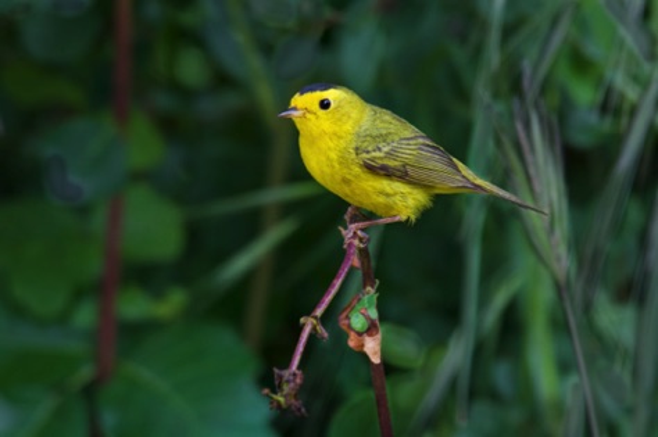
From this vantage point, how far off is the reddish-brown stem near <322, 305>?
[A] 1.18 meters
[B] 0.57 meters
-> B
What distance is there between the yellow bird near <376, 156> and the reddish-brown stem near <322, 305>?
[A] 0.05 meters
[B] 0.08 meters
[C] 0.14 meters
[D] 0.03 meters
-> C
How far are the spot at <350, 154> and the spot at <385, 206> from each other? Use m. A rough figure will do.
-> 0.03 meters
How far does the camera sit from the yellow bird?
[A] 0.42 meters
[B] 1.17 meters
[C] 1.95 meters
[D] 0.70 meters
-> D
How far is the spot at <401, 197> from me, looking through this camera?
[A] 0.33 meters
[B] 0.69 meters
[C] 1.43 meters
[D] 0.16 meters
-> B
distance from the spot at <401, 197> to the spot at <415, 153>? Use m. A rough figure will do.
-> 0.02 meters
